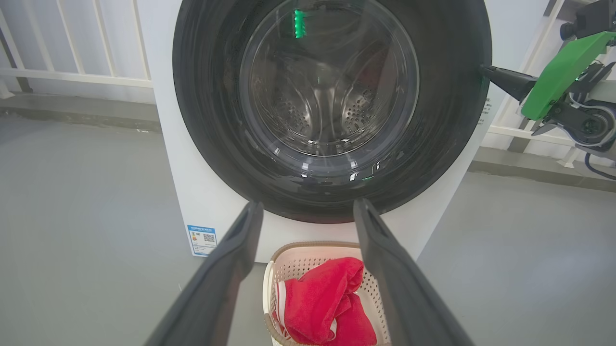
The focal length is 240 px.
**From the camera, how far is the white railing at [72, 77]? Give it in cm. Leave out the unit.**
132.6

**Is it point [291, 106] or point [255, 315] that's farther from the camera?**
point [255, 315]

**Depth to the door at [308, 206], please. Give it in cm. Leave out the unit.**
48.5

